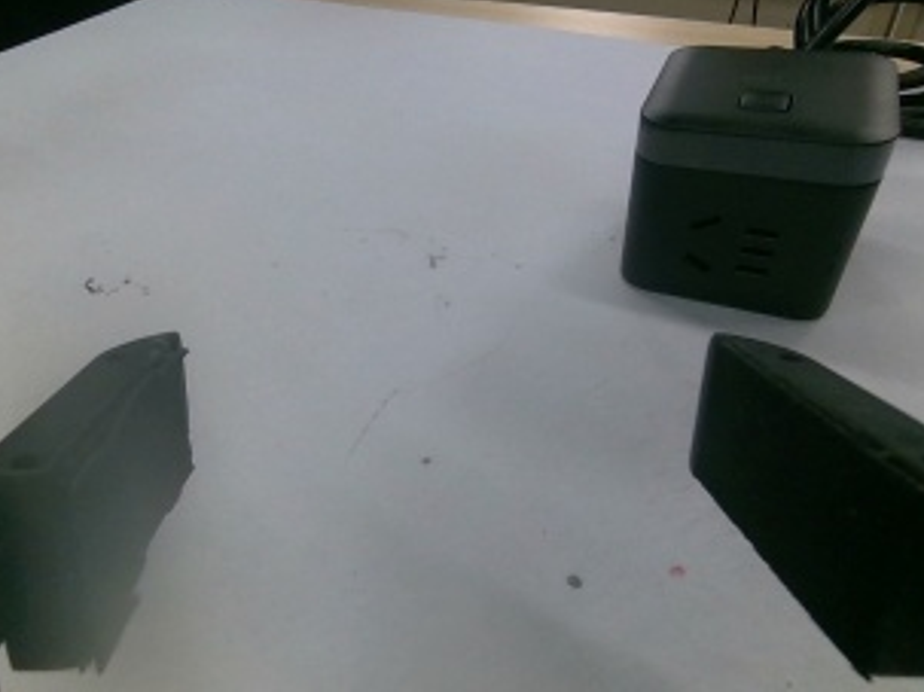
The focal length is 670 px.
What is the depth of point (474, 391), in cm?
18.7
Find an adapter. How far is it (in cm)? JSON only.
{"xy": [770, 132], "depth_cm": 16.6}
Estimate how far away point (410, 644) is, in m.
0.14
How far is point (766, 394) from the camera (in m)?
0.08
